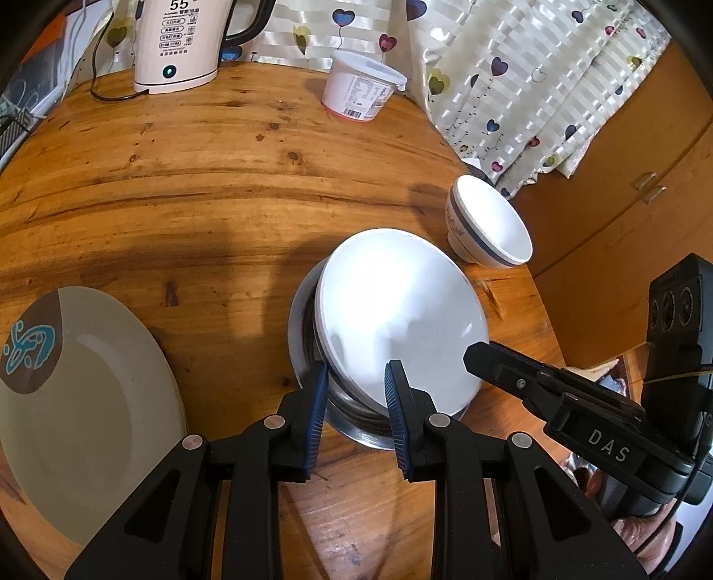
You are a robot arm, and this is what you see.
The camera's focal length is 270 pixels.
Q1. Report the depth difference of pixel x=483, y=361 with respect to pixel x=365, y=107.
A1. Just about -18.5 cm.

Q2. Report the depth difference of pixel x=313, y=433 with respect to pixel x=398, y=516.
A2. Just about -6.4 cm.

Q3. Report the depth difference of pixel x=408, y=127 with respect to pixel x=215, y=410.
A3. Just about 27.5 cm.

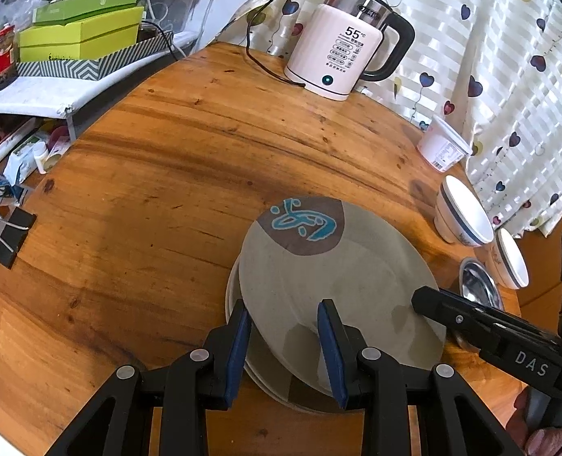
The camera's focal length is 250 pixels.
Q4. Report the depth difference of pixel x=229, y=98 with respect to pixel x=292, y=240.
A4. Just about 15.4 cm.

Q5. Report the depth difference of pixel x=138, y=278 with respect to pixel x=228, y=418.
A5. Just about 3.0 cm.

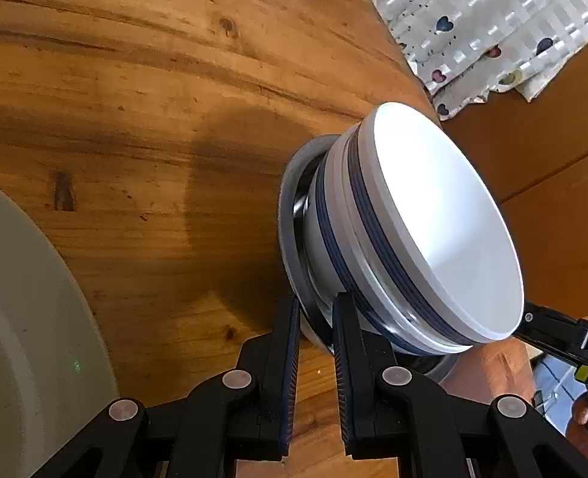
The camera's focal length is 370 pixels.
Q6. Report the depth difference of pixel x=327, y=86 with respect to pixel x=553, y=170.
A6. Just about -51.1 cm.

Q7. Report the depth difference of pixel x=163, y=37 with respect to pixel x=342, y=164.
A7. Just about 7.4 cm.

